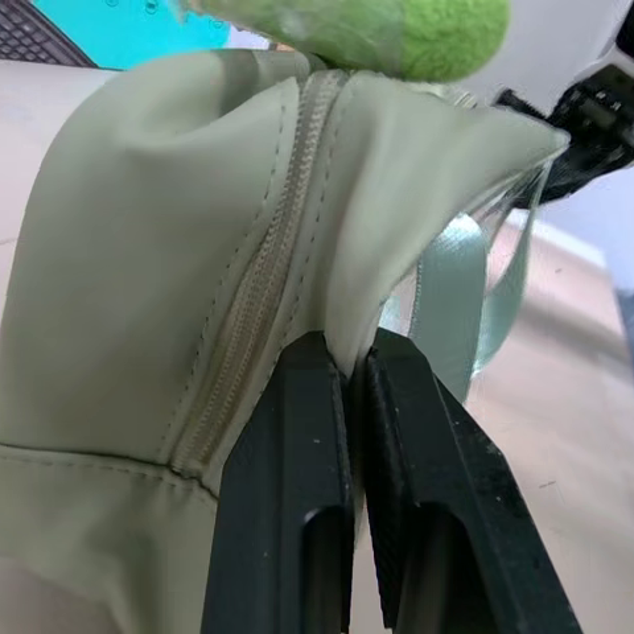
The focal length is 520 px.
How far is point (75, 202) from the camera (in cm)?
9.8
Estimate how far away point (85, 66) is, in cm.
60.4
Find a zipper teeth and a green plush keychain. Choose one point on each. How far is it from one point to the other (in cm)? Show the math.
Zipper teeth: at (258, 297), depth ≈ 10.1 cm
Green plush keychain: at (416, 40), depth ≈ 10.4 cm
Difference across the image ≈ 6.1 cm
Depth difference = 10.4 - 10.1 = 0.3 cm
Straight-line distance = sqrt(difference across the image^2 + depth difference^2) = sqrt(6.1^2 + 0.3^2) = 6.1 cm
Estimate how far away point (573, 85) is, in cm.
30.0
